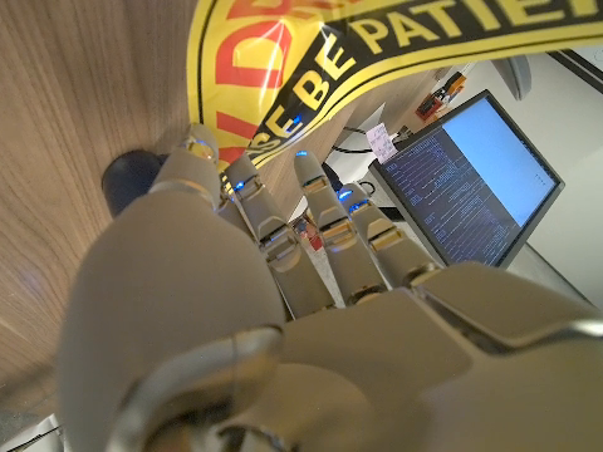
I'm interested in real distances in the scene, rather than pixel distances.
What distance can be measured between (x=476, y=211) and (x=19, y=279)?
89.1 centimetres

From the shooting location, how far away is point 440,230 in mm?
684

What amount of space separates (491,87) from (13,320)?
89.32 inches

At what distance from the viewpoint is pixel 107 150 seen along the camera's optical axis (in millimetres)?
232

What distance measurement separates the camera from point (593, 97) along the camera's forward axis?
161.2cm

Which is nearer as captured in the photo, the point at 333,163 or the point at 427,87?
the point at 333,163

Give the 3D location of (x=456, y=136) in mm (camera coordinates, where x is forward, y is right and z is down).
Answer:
(856, 423, -228)

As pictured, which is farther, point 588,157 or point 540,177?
point 588,157

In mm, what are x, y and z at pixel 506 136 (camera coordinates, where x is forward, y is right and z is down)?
(962, 618, -250)

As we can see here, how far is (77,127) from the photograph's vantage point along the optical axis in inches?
7.84

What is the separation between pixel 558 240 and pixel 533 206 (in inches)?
57.70

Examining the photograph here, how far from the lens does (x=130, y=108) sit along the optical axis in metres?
0.223

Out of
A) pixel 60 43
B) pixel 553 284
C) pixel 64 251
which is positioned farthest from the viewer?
pixel 553 284

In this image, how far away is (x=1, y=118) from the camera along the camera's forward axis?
0.159m

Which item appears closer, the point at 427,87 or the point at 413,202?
the point at 413,202

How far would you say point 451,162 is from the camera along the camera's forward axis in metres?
0.801

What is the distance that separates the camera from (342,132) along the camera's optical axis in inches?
27.15

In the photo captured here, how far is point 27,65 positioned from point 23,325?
31.9cm

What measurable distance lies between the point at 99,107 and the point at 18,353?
378 mm

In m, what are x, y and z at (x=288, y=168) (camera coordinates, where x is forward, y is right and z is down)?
(0.564, -0.031, -0.104)

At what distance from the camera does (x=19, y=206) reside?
0.672 ft

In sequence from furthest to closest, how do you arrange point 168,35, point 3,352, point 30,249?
point 3,352 → point 30,249 → point 168,35

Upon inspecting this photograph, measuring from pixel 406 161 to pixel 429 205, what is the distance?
0.113 m
